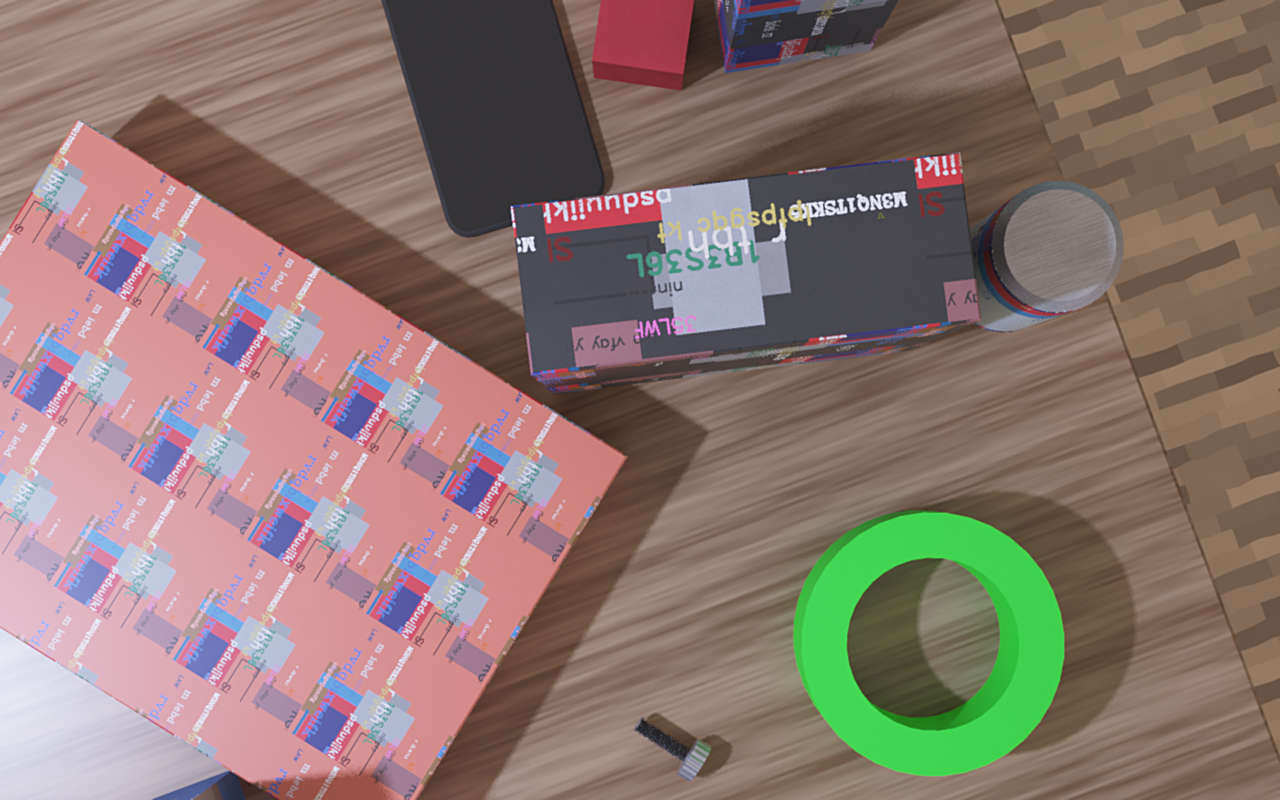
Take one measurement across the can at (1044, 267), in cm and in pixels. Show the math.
Actual span: about 5.1 cm
Edges: (1018, 194), (1061, 314)
Apparent span = sqrt((1061 - 1018)^2 + (314 - 194)^2) = 127 px
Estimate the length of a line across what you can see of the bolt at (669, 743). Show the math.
Actual span: about 3.5 cm
Edges: (637, 722), (701, 765)
Apparent span = sqrt((701 - 637)^2 + (765 - 722)^2) = 77 px
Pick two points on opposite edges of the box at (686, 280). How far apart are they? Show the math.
Actual span: about 16.7 cm
Edges: (522, 301), (971, 246)
Apparent span = sqrt((971 - 522)^2 + (301 - 246)^2) = 452 px
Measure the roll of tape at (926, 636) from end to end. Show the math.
Actual span: about 11.9 cm
Edges: (844, 534), (1014, 746)
Apparent span = sqrt((1014 - 844)^2 + (746 - 534)^2) = 272 px
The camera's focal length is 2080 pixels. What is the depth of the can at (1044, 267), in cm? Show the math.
Depth = focal length * actual span / apparent span = 2080 * 5.1 / 127 = 83.5 cm
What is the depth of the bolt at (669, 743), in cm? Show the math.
Depth = focal length * actual span / apparent span = 2080 * 3.5 / 77 = 94.5 cm
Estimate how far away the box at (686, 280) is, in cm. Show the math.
Depth = focal length * actual span / apparent span = 2080 * 16.7 / 452 = 76.8 cm
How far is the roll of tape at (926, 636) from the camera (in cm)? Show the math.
Depth = focal length * actual span / apparent span = 2080 * 11.9 / 272 = 91.0 cm
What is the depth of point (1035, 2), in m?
1.903
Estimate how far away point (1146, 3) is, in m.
1.903
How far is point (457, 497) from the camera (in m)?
0.907
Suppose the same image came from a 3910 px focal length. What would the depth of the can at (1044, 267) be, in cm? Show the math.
Depth = focal length * actual span / apparent span = 3910 * 5.1 / 127 = 157.0 cm
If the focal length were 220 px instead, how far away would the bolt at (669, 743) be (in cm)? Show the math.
Depth = focal length * actual span / apparent span = 220 * 3.5 / 77 = 10.0 cm
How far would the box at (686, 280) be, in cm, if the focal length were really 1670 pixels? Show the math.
Depth = focal length * actual span / apparent span = 1670 * 16.7 / 452 = 61.7 cm
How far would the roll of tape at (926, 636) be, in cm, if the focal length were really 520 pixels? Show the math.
Depth = focal length * actual span / apparent span = 520 * 11.9 / 272 = 22.8 cm
